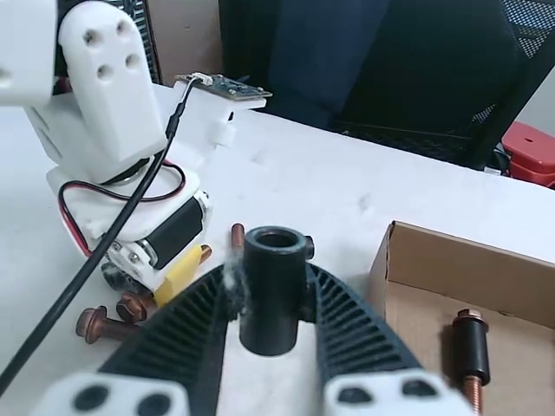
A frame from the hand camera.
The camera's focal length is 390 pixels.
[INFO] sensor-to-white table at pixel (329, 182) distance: 38.8 cm
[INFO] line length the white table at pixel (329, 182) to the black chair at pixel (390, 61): 33.1 cm
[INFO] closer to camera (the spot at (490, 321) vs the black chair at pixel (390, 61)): the spot at (490, 321)
